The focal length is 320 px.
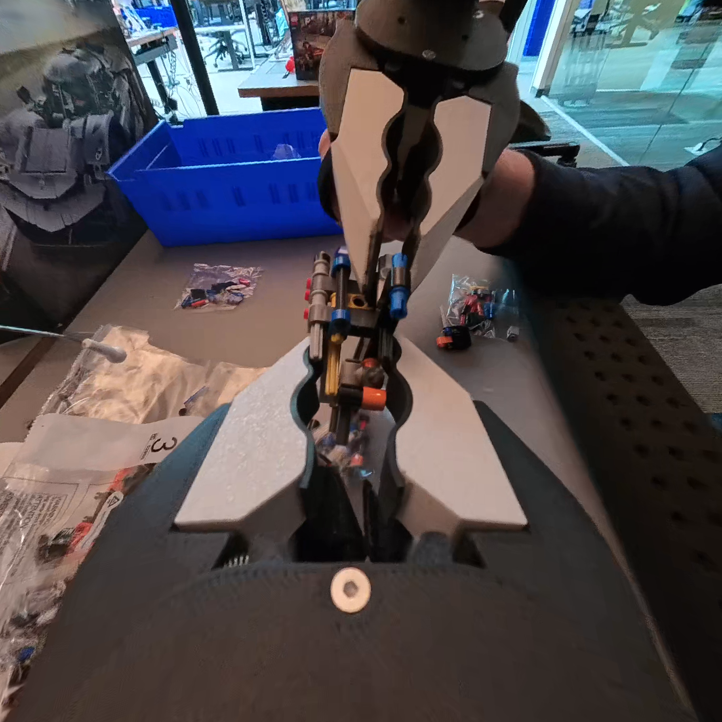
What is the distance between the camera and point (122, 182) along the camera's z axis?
0.380 metres

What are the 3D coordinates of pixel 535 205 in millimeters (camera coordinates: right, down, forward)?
(134, -120, 254)

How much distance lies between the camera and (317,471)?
0.739 ft

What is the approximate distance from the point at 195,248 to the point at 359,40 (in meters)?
0.384

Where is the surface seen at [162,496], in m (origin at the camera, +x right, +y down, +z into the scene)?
(-0.042, 0.029, 0.065)

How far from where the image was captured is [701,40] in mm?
2946

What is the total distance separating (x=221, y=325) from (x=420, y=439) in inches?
12.66

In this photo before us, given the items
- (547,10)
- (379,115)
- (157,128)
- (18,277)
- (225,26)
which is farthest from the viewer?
(225,26)

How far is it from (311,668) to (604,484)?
0.256m

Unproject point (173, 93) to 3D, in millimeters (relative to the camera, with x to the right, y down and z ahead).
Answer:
(-1877, -2649, 3189)

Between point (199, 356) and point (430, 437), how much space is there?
301mm

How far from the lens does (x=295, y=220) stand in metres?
0.435

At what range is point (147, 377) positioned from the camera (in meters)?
0.288

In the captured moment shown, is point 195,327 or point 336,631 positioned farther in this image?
point 195,327

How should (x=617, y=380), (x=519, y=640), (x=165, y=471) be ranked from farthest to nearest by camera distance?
(x=617, y=380), (x=165, y=471), (x=519, y=640)

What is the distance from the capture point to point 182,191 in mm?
392

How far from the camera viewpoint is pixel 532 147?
18.32 inches

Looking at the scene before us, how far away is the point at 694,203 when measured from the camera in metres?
0.248

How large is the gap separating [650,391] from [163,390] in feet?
1.337

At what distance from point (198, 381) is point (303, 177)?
27.1 centimetres

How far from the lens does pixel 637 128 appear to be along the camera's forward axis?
268.7 cm

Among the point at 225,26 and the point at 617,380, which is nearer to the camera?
the point at 617,380
